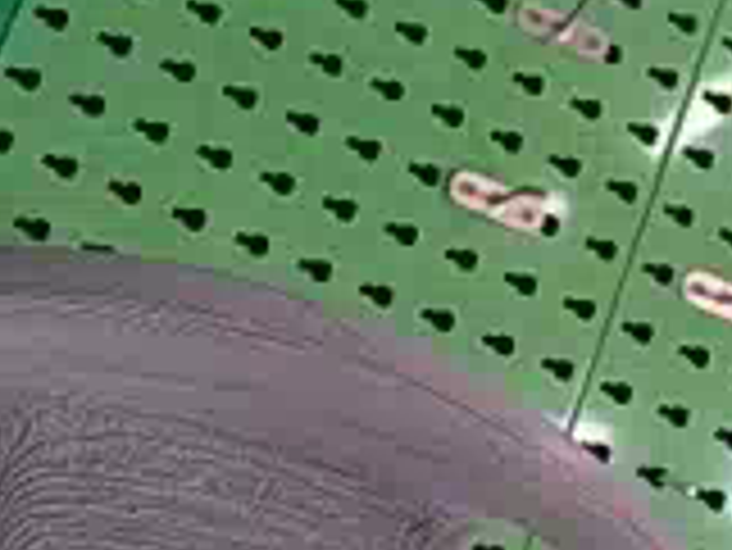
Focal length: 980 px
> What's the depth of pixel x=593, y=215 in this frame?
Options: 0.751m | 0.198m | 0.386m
0.751m
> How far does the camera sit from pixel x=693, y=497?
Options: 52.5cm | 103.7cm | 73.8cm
73.8cm
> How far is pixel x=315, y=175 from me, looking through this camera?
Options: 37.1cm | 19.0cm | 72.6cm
72.6cm
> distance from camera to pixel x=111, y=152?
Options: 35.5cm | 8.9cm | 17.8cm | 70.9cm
70.9cm
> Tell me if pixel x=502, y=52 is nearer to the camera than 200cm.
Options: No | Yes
Yes
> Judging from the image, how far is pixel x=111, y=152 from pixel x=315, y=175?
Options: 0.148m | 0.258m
0.148m
